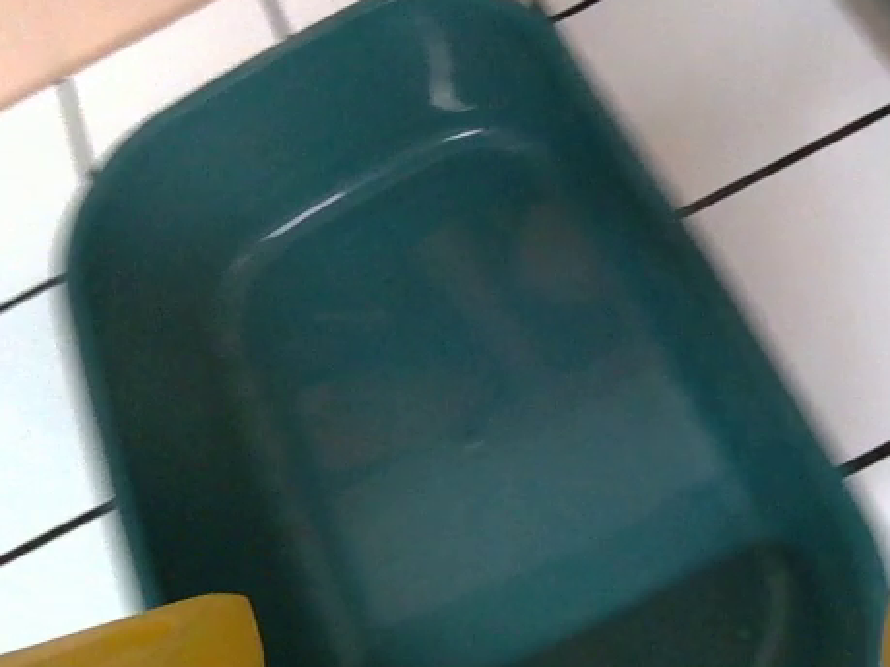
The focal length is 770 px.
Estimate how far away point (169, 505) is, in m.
0.212
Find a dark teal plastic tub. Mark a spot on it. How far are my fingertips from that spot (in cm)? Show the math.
Where the fingertips would meet: at (566, 630), depth ≈ 9.3 cm
Dark teal plastic tub: at (437, 398), depth ≈ 25.9 cm
Ahead = object depth - fingertip depth = 25.9 - 9.3 = 16.6 cm
Right of the fingertips ≈ -4.0 cm
Down from the fingertips ≈ -1.7 cm
Straight-line distance = √(ahead² + right² + down²) = √(16.6² + (-4.0)² + (-1.7)²) = 17.2 cm
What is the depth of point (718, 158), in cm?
27.0
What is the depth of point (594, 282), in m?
0.261
